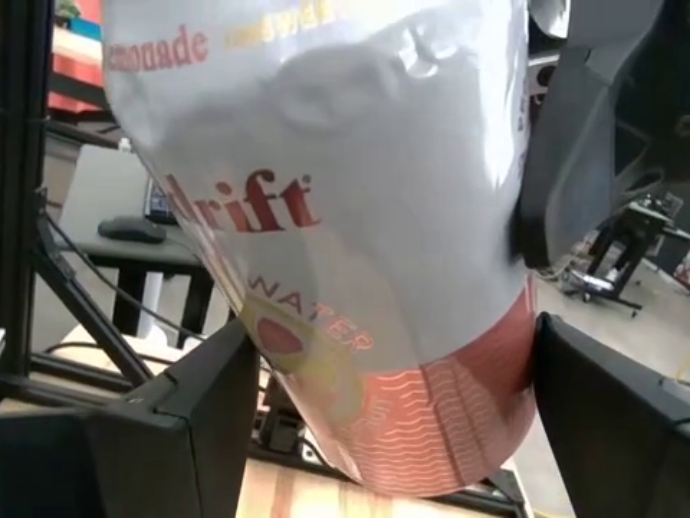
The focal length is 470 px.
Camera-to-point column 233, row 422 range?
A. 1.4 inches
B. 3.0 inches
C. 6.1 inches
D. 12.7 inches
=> B
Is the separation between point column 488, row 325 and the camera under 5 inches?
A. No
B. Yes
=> B
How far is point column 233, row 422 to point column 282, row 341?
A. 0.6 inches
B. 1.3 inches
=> A
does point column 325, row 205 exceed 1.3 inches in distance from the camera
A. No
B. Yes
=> B
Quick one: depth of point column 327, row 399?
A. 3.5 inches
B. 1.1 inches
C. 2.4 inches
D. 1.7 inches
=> A
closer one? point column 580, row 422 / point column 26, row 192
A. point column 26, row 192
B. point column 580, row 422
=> B
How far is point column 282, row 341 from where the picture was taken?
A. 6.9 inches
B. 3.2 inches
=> B
